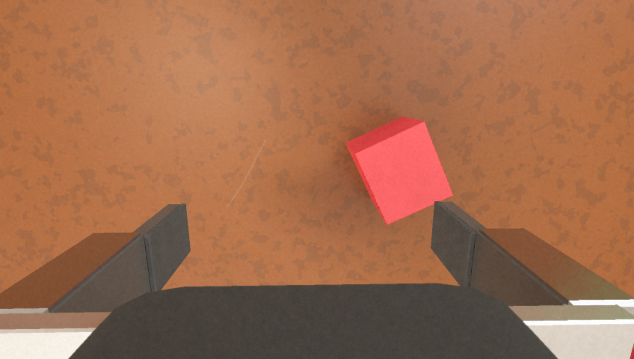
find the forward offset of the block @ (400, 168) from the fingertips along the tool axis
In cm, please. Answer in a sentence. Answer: Only counting the approach direction, the block @ (400, 168) is forward of the fingertip plane by 7.0 centimetres.
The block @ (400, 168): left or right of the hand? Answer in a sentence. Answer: The lateral correction needed for the block @ (400, 168) is to the right.
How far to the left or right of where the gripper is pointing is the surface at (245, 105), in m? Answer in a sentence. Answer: The left/right displacement of the surface at (245, 105) relative to the tool tip is 0.048 metres to the left.
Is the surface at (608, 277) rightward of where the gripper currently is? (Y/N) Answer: Y
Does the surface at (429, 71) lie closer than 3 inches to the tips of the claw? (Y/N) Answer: N
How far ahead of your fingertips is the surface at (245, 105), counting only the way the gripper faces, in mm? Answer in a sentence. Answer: The forward offset of the surface at (245, 105) from the gripper's fingertips along the tool axis is 120 millimetres.
